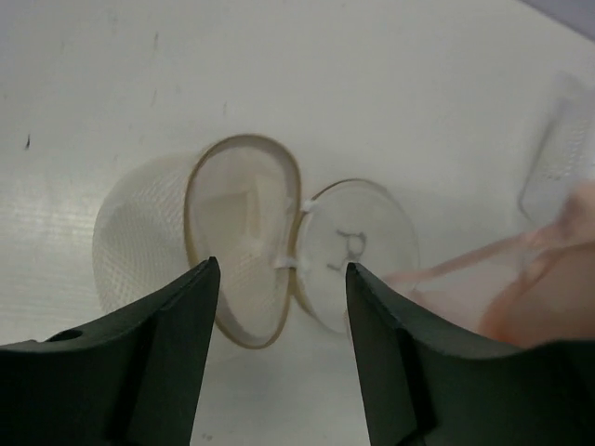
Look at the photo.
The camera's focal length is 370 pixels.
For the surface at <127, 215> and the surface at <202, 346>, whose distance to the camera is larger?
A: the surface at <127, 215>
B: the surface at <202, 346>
A
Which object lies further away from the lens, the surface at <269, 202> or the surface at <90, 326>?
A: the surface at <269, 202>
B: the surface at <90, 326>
A
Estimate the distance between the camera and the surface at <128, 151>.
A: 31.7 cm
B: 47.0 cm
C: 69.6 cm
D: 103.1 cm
A
